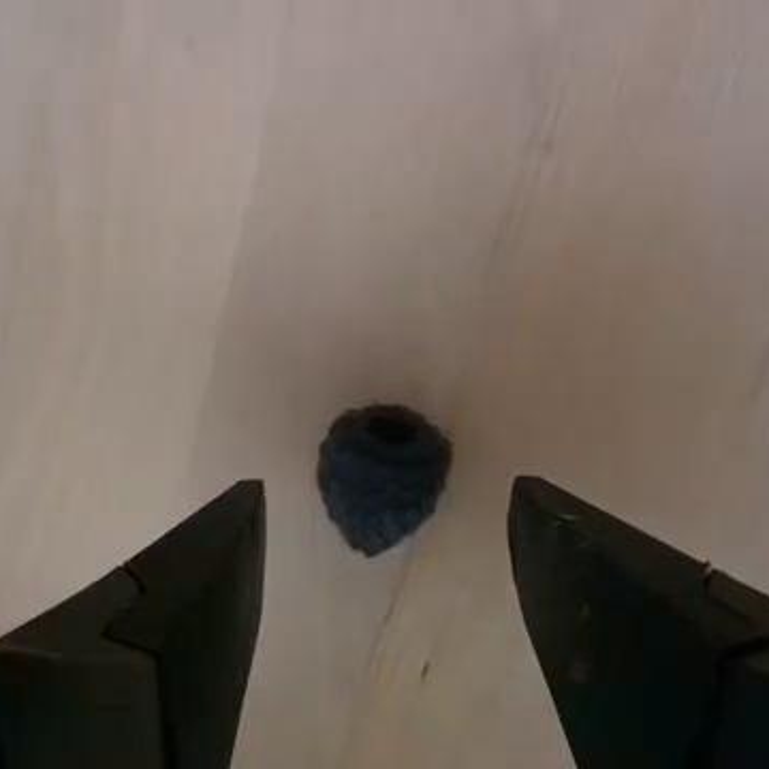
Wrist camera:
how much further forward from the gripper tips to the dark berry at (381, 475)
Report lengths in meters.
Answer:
0.007 m
